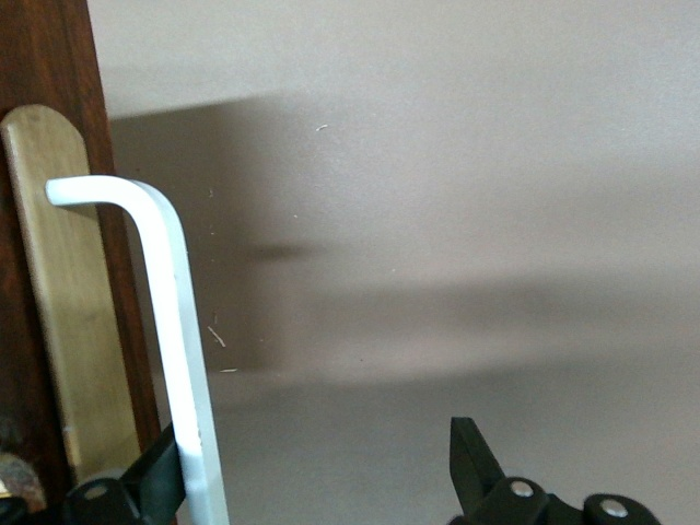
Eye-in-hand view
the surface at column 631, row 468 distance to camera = 26.7cm.
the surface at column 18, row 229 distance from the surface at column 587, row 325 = 27.9cm.
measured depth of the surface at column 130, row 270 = 15.6cm.
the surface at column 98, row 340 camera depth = 13.5cm.
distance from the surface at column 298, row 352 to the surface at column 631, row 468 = 22.5cm.
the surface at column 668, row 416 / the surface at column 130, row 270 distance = 31.0cm.
